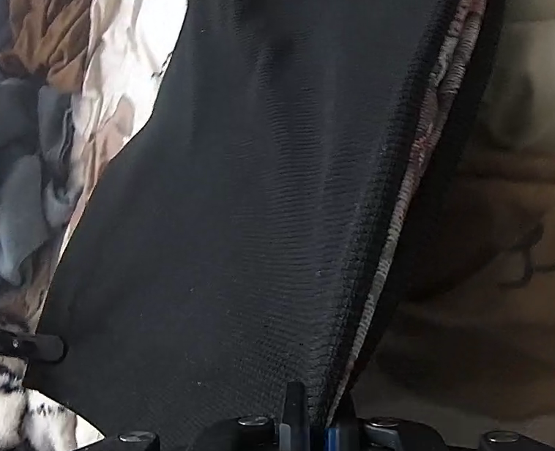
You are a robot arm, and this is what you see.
How far off is the spot at (471,392) from whoever took this picture?
Approx. 7.6 inches.
How far from the camera would you say the spot at (36,280) is?
Approx. 28.3 inches.
Checking: how far is the spot at (422,326) from the spot at (503,255)?
Approx. 1.8 inches.
How far away from the viewer does the spot at (422,326) sit?
Approx. 8.3 inches.
Compute the depth of the spot at (463,291) in camera coordinates.
Approx. 7.8 inches.
What's the distance to the spot at (98,37) from the camera position?
Approx. 25.6 inches.
